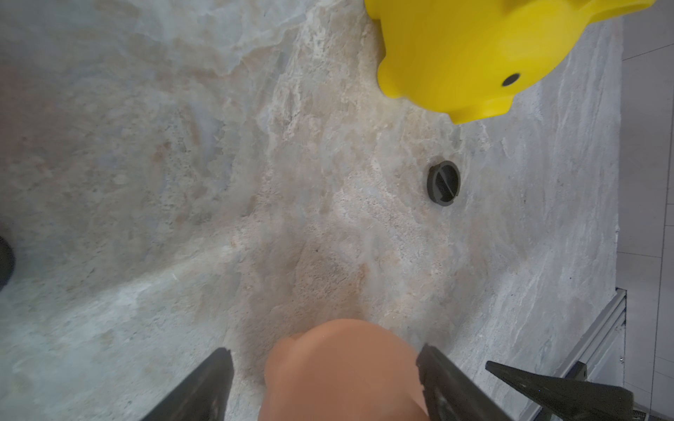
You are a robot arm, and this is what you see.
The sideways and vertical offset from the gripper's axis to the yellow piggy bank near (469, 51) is 3 in to the right and 4 in up.
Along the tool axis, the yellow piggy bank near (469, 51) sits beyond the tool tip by 3 in.
